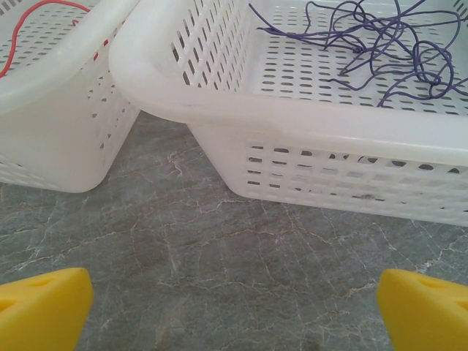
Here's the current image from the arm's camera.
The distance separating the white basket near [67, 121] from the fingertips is 9.9 centimetres.
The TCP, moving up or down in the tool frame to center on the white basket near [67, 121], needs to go 3.9 centimetres up.
